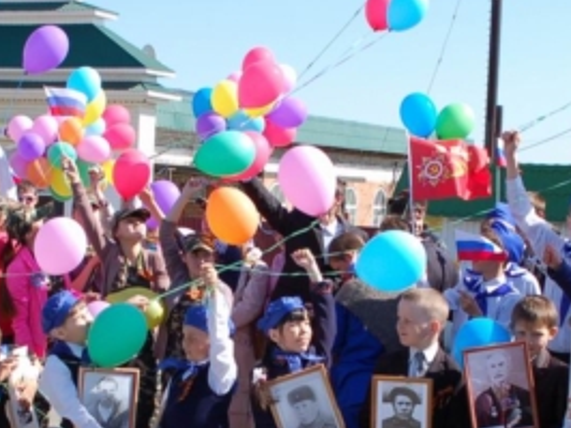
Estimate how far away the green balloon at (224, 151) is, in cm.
738.3
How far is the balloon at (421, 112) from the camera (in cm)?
966.4
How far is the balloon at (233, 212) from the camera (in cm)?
687.1
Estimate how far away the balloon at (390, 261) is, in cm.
639.8
